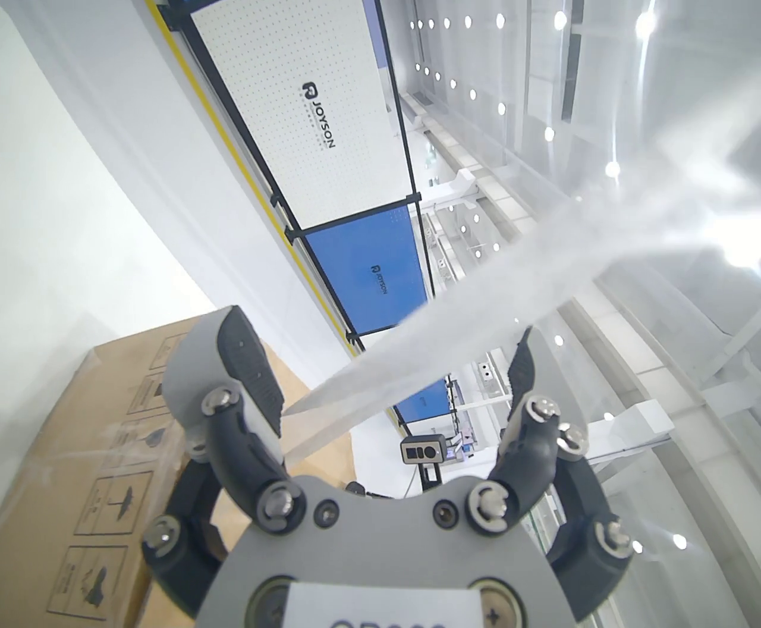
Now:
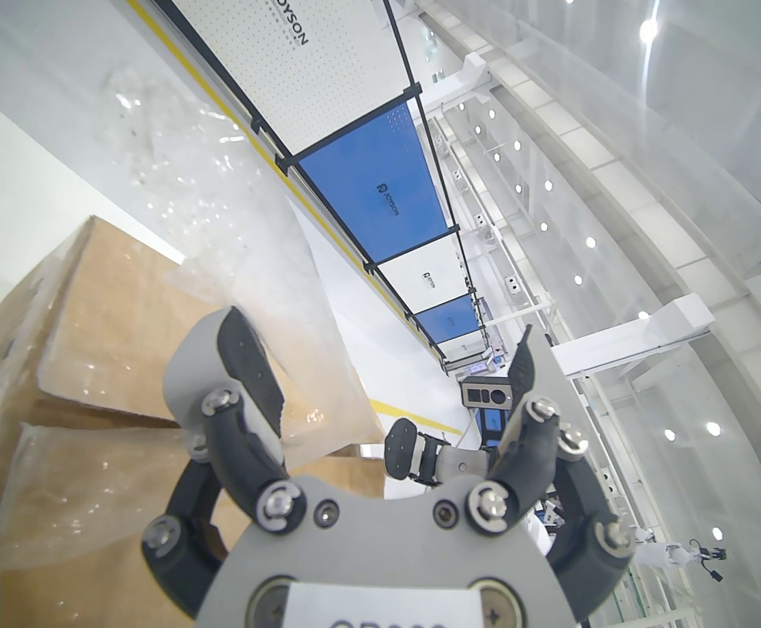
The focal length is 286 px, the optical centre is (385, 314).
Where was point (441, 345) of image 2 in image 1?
[410, 425]
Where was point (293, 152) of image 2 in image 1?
[303, 227]
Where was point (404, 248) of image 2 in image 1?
[387, 324]
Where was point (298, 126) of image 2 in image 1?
[311, 208]
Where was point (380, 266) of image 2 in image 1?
[362, 338]
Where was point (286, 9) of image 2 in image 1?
[322, 119]
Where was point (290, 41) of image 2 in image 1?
[320, 143]
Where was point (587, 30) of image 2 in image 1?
[562, 163]
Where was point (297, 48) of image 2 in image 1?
[325, 149]
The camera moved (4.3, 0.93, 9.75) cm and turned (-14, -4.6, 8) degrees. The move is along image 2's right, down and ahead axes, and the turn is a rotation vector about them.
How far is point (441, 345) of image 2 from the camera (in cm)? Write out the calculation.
Same point in image 1: (410, 425)
Lens distortion: small
Corrected for the turn = (410, 425) rotated by (14, 4.6, -8) degrees = (441, 345)
Parallax in x = 441 - 441 = 0 px, too small to triangulate
Depth by eye ~ 521.0 cm
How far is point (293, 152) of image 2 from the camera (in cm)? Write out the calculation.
Same point in image 1: (303, 227)
Lens distortion: small
Corrected for the turn = (303, 227) rotated by (14, 4.6, -8) degrees = (303, 158)
Parallax in x = 303 - 293 = 10 px
Pixels from centre = 303 - 385 = -82 px
Depth = (focal length * move right - pixels from centre * move ahead) / parallax = (286 * 4.3 - (-82) * 9.75) / 10 = (1229.8 - (-799.5)) / 10 = 2029.3 / 10 = 202.9 cm
